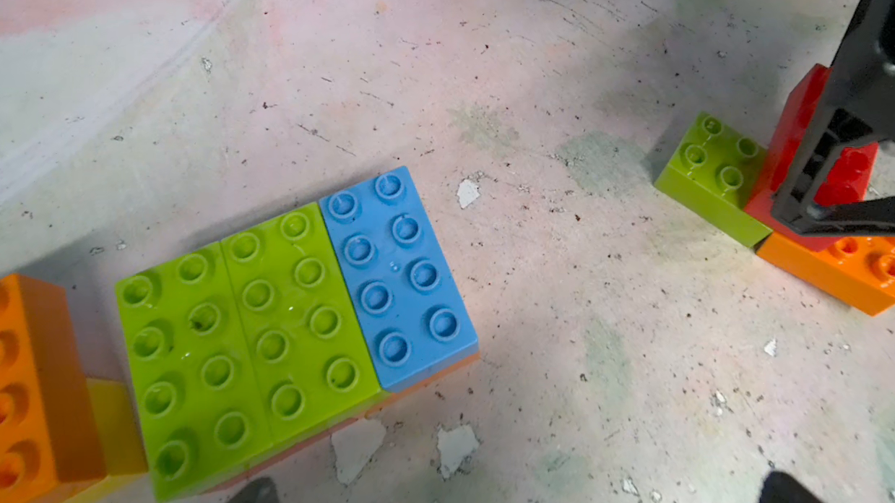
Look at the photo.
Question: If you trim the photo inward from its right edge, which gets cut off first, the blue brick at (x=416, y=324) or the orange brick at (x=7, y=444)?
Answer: the blue brick

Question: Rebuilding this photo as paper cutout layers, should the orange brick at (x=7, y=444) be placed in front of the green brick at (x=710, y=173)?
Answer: yes

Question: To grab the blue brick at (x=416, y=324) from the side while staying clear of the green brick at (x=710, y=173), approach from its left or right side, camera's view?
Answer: left

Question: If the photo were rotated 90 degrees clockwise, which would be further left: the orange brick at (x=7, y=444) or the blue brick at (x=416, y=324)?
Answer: the orange brick

